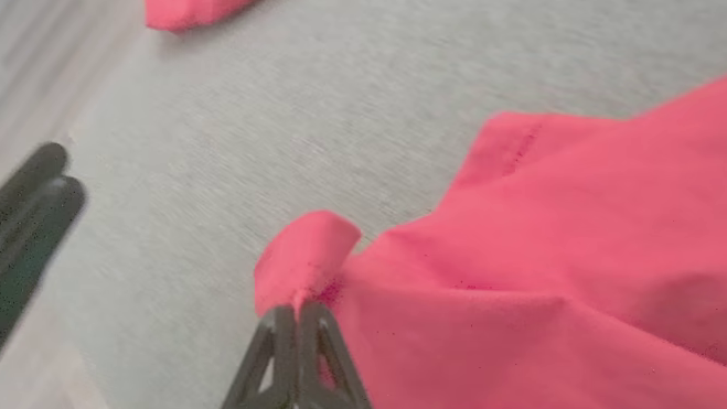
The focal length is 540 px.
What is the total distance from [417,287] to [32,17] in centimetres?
202.6

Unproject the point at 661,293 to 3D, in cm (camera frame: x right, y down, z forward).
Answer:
(7.2, 2.2, 14.0)

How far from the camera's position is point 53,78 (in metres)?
1.437

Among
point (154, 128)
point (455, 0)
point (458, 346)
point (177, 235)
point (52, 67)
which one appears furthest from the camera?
point (52, 67)

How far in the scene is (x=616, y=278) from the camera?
14.7cm

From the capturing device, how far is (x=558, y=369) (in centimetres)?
14.0

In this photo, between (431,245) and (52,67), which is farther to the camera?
(52,67)

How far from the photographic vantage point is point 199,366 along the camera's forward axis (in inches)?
10.28

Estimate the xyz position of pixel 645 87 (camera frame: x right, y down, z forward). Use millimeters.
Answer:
(97, -39, 207)

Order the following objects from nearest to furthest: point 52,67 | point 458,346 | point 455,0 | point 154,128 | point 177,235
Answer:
point 458,346
point 455,0
point 177,235
point 154,128
point 52,67

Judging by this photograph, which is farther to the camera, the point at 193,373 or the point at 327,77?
the point at 327,77

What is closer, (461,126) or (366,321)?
(366,321)

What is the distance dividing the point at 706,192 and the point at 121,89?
41.4cm

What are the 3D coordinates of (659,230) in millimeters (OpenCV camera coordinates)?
(75, 7, 150)

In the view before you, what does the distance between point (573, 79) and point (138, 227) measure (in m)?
0.257

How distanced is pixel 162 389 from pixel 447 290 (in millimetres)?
192

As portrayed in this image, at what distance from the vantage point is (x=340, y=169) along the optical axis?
261 millimetres

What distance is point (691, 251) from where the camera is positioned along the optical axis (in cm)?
14.2

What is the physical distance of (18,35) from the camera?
172.6cm

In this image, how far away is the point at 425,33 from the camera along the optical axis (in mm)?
275

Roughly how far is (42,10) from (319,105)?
1.842 meters

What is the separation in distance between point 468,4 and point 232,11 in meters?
0.173

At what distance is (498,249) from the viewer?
16.4cm
